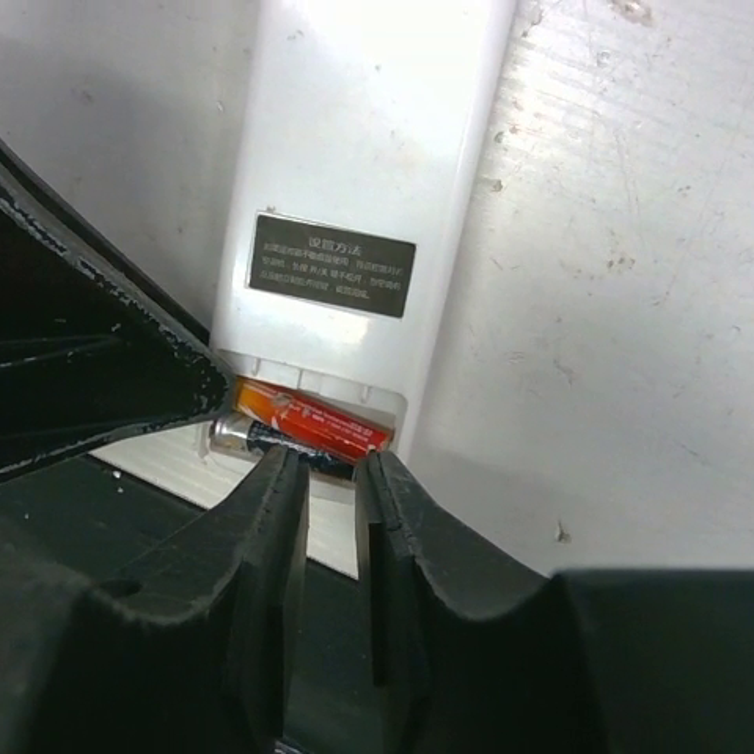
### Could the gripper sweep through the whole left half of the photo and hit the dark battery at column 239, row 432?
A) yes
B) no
A)

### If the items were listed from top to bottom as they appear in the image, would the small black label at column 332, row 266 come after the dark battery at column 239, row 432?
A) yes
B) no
B)

